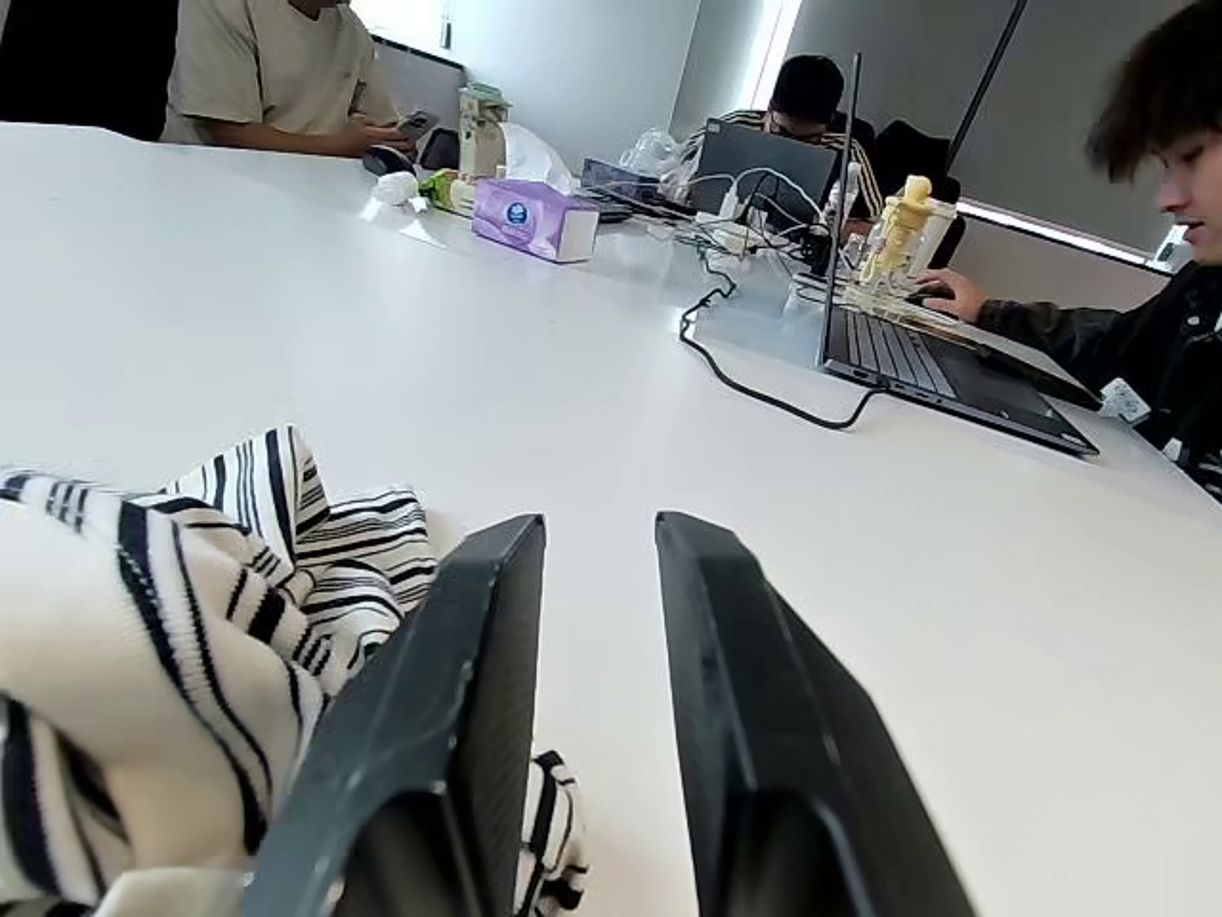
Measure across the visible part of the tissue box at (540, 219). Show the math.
Physical size: about 14.9 cm
Endpoints: (477, 197), (594, 238)
Size in the image = sqrt((594 - 477)^2 + (238 - 197)^2) = 124 px
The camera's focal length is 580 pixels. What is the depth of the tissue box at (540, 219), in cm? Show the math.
Distance = focal length * physical size / size in the image = 580 * 14.9 / 124 = 69.7 cm
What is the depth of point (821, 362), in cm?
57.9
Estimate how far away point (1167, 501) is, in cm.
50.4
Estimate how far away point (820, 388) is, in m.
0.521
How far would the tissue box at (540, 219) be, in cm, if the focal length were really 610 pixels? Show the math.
Distance = focal length * physical size / size in the image = 610 * 14.9 / 124 = 73.3 cm
